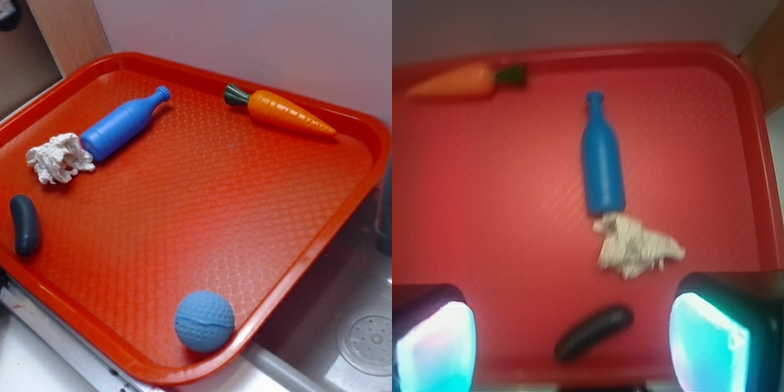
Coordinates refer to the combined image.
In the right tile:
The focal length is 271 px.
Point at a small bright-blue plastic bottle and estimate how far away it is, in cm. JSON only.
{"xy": [602, 159], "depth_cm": 24.2}
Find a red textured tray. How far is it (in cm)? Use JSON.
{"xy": [463, 204], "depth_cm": 26.4}
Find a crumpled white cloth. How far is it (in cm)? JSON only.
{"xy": [634, 244], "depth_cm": 23.1}
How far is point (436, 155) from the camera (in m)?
0.273
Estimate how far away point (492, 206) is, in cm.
26.2
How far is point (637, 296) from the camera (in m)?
0.240
